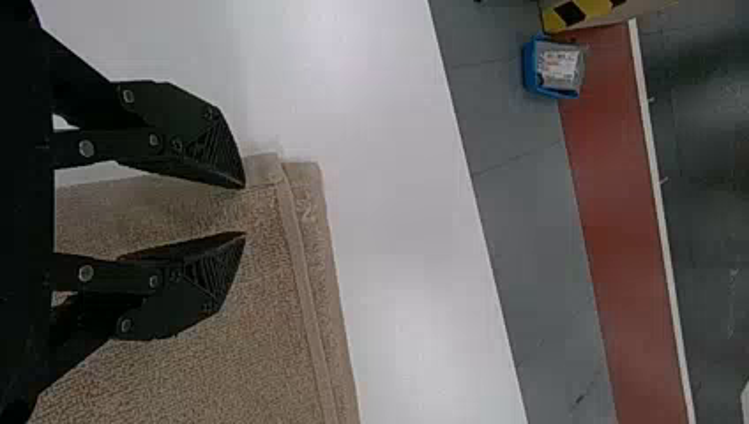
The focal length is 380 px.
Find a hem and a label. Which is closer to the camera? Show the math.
Hem: pixel (304, 292), depth: about 23.9 cm
Label: pixel (560, 64), depth: about 159.3 cm
Compare the depths: 23.9 < 159.3
Answer: hem
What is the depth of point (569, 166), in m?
1.853
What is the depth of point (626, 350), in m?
2.163
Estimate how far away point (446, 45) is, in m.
1.412
